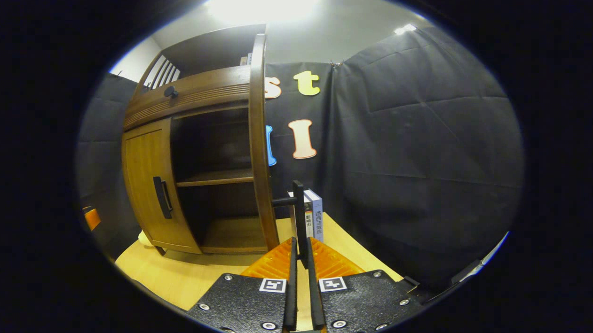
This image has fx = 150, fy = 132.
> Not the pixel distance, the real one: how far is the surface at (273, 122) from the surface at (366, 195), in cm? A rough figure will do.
82 centimeters.
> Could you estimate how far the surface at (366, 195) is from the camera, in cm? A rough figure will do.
74 centimeters.
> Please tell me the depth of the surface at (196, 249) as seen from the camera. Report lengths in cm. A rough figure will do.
37 centimeters.
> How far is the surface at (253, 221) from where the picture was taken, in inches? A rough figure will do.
25 inches.
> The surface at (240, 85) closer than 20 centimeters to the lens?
No.
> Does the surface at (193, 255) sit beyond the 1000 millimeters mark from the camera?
No.
